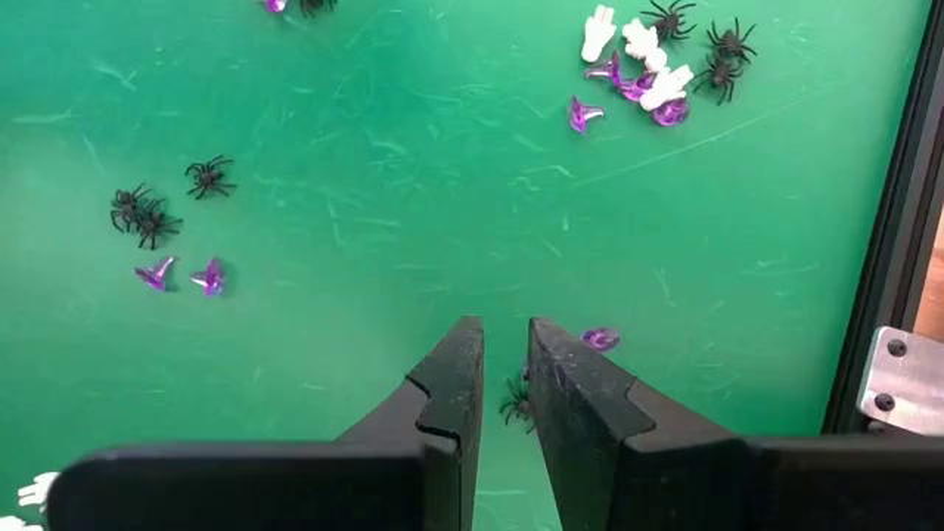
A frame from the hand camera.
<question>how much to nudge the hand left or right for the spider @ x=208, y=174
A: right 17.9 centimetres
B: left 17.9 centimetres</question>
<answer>B</answer>
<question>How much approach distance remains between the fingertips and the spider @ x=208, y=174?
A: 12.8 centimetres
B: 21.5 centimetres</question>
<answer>B</answer>
